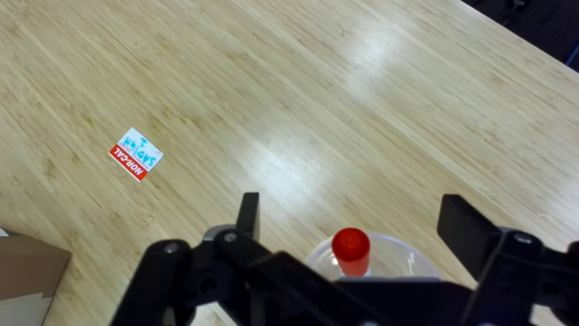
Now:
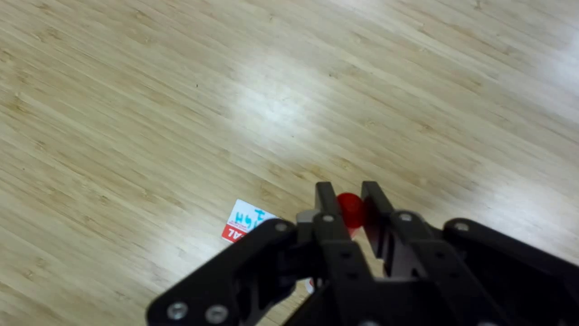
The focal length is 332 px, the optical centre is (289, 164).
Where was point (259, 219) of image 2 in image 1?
[142, 146]
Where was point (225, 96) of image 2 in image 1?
[153, 54]
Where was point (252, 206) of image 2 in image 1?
[140, 134]
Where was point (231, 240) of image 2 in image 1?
[115, 156]
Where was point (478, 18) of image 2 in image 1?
[341, 42]
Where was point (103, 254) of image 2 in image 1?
[18, 145]
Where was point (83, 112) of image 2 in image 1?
[54, 43]
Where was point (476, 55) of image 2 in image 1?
[333, 65]
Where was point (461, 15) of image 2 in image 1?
[329, 37]
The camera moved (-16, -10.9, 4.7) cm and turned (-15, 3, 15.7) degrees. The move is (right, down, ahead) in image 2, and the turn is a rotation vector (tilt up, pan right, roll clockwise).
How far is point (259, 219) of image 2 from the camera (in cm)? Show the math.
Match in image 1: (142, 146)
Lens distortion: small
Without the rotation = (142, 146) rotated by (15, -3, -15.7) degrees = (104, 102)
Disparity in x = 104 - 259 = -155 px
Pixels from centre = 104 - 289 = -185 px
Depth = (focal length × move right - pixels from centre × move ahead) / disparity = (332 × (-16) - (-185) × 4.7) / (-155) = (-5312 - (-869.5)) / (-155) = -4442.5 / (-155) = 28.7 cm
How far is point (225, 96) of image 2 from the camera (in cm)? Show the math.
Match in image 1: (153, 54)
Lens distortion: small
Without the rotation = (153, 54) rotated by (15, -3, -15.7) degrees = (73, -5)
Disparity in x = 73 - 225 = -152 px
Pixels from centre = 73 - 289 = -216 px
Depth = (focal length × move right - pixels from centre × move ahead) / disparity = (332 × (-16) - (-216) × 4.7) / (-152) = (-5312 - (-1015.2)) / (-152) = -4296.8 / (-152) = 28.3 cm
